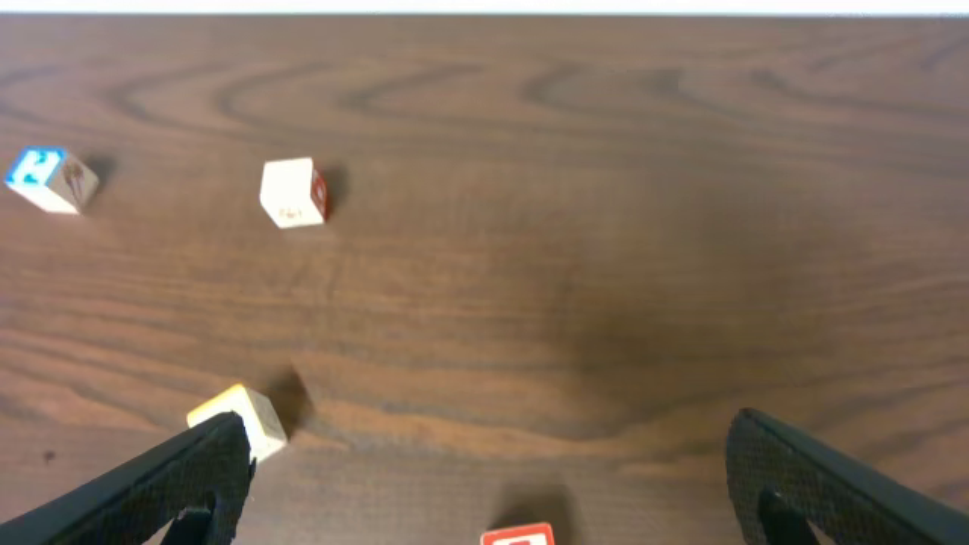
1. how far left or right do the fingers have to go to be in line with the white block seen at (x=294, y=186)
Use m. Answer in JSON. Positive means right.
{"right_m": -0.114}
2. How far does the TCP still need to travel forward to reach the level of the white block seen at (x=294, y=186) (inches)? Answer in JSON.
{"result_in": 8.6}
